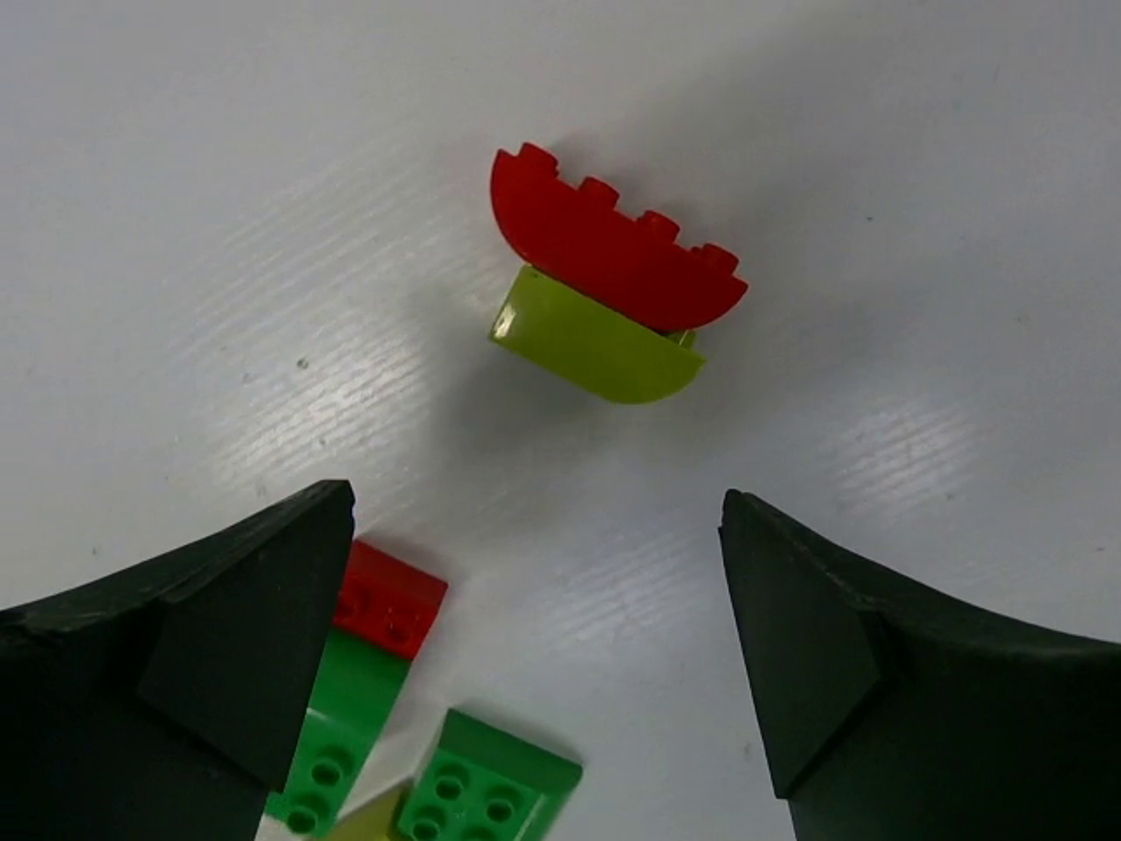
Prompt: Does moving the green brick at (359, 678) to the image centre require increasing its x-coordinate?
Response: yes

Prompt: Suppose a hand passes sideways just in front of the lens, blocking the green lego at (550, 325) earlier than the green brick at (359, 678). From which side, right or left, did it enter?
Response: right

